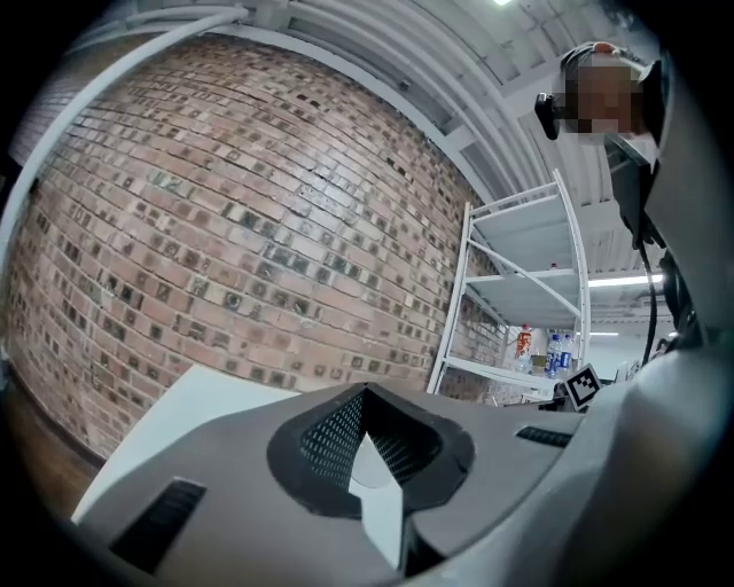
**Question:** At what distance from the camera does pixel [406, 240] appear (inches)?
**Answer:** 29.9in

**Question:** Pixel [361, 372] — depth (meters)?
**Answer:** 0.619m

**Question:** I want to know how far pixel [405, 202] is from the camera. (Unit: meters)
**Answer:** 0.772m

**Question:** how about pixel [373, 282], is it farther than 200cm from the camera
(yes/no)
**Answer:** no

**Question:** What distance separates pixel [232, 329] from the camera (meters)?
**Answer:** 0.420m

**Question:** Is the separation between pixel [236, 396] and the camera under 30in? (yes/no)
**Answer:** yes

